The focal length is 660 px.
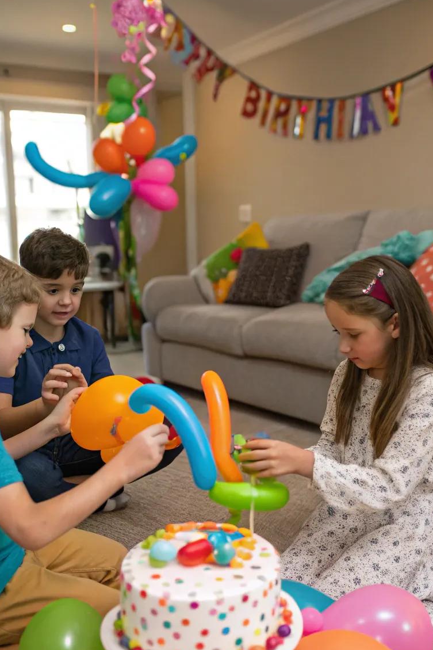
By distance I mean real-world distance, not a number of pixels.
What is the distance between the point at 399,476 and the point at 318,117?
3.52m

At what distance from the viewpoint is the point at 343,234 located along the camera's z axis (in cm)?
364

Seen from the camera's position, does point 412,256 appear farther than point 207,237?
No

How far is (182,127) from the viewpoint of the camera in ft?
19.2

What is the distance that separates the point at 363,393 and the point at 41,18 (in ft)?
13.2

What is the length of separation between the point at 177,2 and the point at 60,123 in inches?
78.7

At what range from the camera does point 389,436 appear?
149 centimetres

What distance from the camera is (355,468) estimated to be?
139 centimetres

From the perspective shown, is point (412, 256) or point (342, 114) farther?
point (342, 114)

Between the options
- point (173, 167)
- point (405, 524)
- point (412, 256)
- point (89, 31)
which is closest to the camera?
point (405, 524)

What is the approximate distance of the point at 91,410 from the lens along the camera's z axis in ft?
4.17

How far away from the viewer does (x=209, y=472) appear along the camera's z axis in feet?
3.57

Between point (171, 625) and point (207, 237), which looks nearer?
point (171, 625)

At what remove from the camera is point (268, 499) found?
3.92 feet

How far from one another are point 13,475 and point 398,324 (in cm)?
91

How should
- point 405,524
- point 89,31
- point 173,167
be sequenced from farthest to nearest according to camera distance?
point 89,31 → point 173,167 → point 405,524

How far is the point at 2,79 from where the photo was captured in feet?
17.6

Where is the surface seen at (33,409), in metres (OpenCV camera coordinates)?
(-0.44, 0.20, 1.55)

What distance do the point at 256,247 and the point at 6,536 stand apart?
3.02 m

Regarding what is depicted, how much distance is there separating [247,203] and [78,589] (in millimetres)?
4285

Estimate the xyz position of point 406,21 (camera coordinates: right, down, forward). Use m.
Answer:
(1.10, -1.76, 3.86)

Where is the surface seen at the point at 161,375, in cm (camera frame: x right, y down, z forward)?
(-34, 31, 397)

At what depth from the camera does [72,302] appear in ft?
5.84
